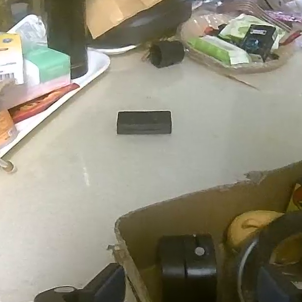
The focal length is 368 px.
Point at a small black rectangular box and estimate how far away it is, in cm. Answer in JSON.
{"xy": [144, 122], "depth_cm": 44.7}
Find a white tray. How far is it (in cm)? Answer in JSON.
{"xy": [77, 86], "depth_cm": 48.8}
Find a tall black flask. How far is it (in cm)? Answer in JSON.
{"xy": [65, 2], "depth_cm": 46.0}
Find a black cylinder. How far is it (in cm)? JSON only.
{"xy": [187, 271], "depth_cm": 24.6}
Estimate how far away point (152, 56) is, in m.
0.593
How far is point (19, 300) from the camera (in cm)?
27.6
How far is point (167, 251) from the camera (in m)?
0.253
